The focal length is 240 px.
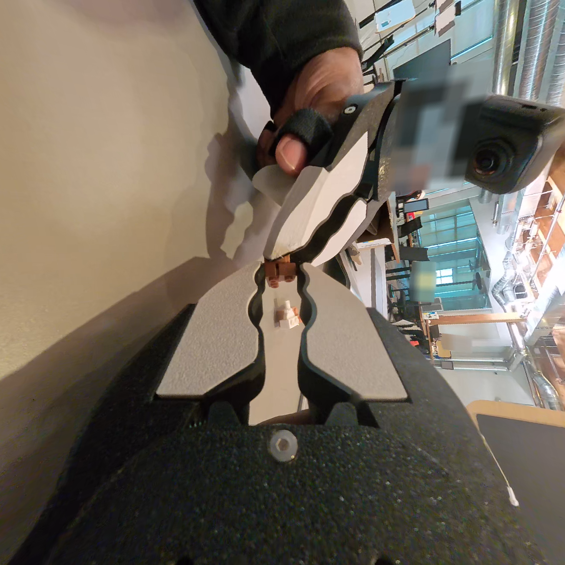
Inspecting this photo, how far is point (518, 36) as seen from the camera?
3.788 metres

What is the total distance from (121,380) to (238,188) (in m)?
0.167

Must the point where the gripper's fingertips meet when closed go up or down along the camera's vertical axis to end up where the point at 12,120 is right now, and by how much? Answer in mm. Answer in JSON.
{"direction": "up", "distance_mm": 51}

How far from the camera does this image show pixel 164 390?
0.209 ft

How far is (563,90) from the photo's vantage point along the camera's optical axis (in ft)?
10.480

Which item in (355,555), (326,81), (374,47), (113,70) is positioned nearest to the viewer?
(355,555)

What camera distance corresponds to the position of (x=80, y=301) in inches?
3.86

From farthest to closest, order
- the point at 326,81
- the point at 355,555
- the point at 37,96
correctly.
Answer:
the point at 326,81, the point at 37,96, the point at 355,555

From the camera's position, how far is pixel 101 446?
52mm

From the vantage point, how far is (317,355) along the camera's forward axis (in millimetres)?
74

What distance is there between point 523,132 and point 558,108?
0.017m

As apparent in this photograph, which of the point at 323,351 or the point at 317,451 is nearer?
the point at 317,451

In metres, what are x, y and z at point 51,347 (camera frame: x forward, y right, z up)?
(0.089, -0.086, -0.024)

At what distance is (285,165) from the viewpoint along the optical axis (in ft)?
0.461

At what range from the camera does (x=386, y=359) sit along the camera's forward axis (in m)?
0.073

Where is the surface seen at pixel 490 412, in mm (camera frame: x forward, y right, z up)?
(470, 413, -258)

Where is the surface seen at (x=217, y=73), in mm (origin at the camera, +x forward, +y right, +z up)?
(193, -53, 171)

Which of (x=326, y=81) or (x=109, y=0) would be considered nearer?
(x=109, y=0)

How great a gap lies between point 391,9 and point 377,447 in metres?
2.506

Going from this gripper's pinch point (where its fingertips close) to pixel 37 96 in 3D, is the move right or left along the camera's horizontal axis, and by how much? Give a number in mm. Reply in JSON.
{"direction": "left", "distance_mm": 98}

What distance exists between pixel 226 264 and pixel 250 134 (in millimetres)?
137

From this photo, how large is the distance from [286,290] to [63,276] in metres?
0.170

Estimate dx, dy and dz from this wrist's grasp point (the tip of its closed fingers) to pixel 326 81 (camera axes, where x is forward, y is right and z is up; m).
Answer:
(0.029, 0.032, 0.137)

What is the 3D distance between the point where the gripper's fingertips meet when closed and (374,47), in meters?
5.160

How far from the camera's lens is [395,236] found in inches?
98.62

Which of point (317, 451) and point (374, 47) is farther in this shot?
point (374, 47)

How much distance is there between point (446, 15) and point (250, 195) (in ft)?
17.710
